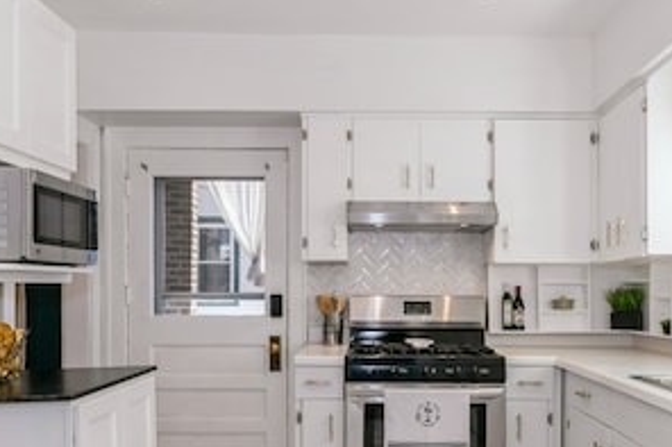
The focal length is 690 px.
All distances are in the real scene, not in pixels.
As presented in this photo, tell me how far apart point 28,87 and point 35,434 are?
1.31 metres

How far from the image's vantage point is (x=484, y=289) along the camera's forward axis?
3852 millimetres

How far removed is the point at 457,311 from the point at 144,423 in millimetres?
1817

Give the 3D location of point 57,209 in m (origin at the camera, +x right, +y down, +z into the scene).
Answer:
(-1.01, -0.04, 2.66)

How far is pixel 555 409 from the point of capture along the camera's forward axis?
10.6ft

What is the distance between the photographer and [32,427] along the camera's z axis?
7.14 feet

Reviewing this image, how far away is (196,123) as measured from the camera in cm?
408

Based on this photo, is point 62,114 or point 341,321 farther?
point 341,321

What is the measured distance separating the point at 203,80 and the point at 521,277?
2010 millimetres

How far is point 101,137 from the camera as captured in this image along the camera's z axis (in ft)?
13.7

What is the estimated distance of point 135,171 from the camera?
4164mm

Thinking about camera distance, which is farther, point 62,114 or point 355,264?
point 355,264

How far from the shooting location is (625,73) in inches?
125

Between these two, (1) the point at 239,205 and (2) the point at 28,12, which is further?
(1) the point at 239,205

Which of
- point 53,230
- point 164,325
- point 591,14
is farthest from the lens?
point 164,325

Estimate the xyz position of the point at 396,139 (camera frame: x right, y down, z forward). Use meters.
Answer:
(0.33, -0.43, 3.71)

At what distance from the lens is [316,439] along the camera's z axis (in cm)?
328

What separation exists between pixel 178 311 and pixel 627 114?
2.64 meters

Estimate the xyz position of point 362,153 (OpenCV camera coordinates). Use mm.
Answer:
(147, -356, 3712)

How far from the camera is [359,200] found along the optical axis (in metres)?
3.68

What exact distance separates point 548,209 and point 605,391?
4.13 feet

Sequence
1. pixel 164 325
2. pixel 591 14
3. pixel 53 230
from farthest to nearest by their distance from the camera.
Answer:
1. pixel 164 325
2. pixel 591 14
3. pixel 53 230

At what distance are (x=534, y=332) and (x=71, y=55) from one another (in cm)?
265
